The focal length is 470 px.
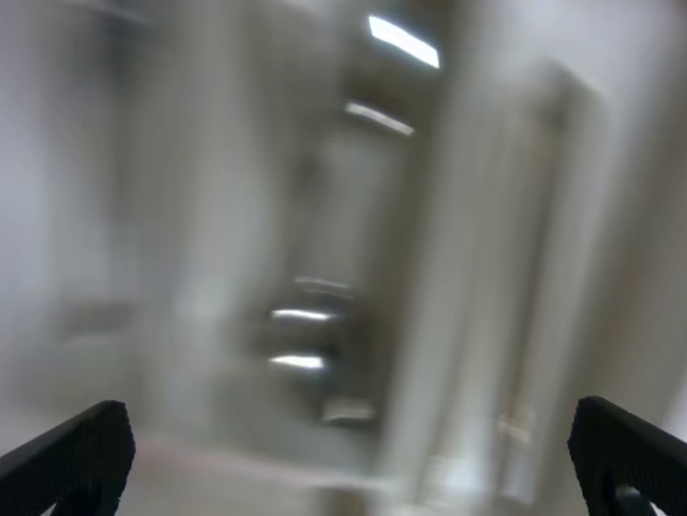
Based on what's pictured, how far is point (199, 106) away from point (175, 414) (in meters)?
0.17

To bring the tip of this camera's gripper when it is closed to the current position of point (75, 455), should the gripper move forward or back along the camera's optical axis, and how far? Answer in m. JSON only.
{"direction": "back", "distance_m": 0.017}

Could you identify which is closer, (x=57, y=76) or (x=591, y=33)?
(x=591, y=33)

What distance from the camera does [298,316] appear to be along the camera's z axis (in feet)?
0.77

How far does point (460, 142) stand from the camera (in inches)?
7.75

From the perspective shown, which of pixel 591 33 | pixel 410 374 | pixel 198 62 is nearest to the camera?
pixel 591 33

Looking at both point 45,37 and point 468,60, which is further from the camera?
point 45,37

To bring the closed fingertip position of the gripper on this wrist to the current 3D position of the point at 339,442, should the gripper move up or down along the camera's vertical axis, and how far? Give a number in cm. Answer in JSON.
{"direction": "down", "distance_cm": 6.8}

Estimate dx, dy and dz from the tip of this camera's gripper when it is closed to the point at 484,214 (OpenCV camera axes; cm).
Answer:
(6.1, -5.3, 11.0)

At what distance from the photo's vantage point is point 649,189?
190 mm

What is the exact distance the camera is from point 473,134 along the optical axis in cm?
19.5

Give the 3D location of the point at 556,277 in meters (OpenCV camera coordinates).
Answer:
(0.097, 0.009, 0.209)

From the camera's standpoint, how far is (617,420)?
0.08 m

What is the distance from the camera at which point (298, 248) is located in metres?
0.22

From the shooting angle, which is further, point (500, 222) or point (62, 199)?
point (62, 199)

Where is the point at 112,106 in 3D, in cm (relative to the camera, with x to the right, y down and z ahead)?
(-10.7, -7.0, 21.8)

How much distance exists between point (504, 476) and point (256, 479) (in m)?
0.14

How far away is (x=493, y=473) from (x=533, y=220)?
14.1 centimetres

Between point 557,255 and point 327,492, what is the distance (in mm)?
186

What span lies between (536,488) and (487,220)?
6.01 inches

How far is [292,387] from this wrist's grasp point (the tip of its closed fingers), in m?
0.16

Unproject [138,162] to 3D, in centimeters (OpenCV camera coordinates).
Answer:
(-9.8, -4.6, 22.5)

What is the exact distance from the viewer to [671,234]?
0.627ft

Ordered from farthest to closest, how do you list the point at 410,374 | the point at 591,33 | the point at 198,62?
the point at 410,374
the point at 198,62
the point at 591,33

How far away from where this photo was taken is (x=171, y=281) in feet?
0.80

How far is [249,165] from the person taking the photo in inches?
8.46

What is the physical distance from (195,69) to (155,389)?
174 mm
